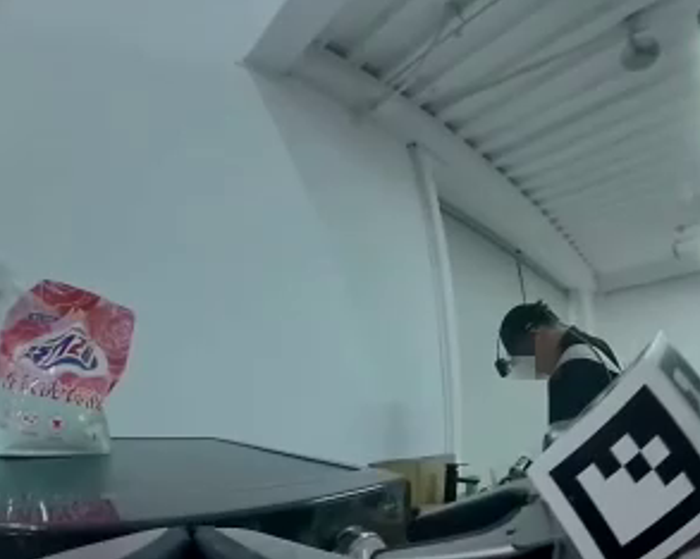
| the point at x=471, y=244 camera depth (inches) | 121.1 |
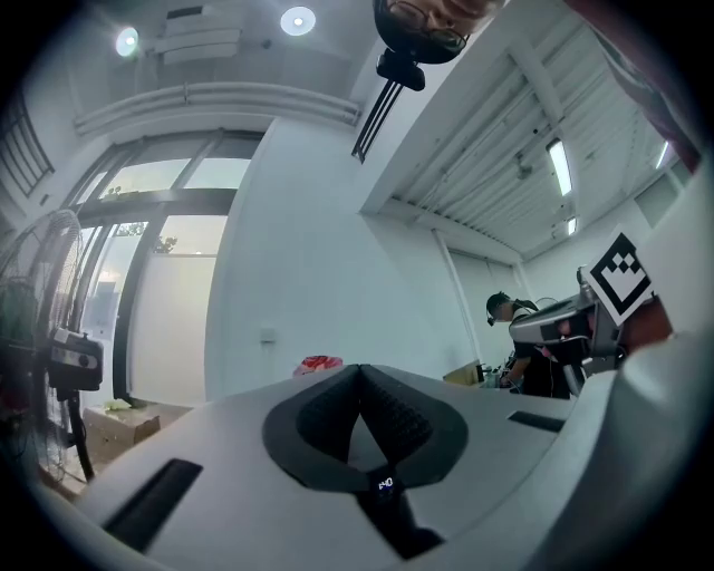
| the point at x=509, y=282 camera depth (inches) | 134.1 |
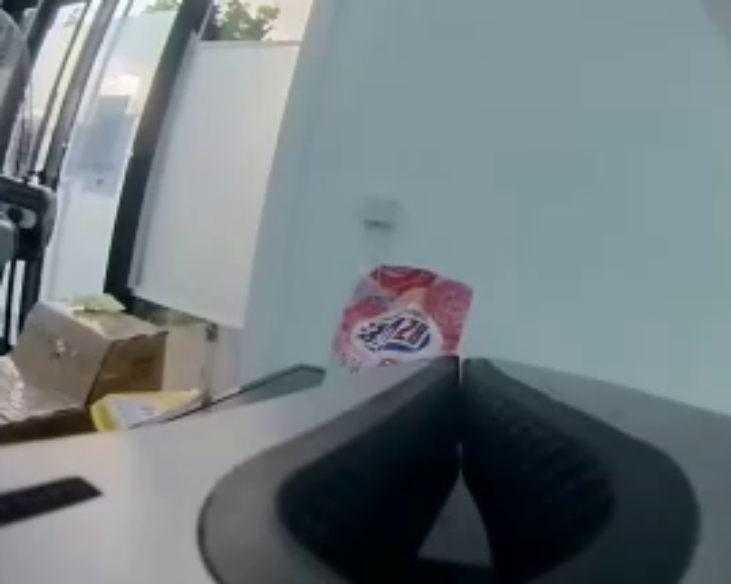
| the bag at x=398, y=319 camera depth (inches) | 28.3 |
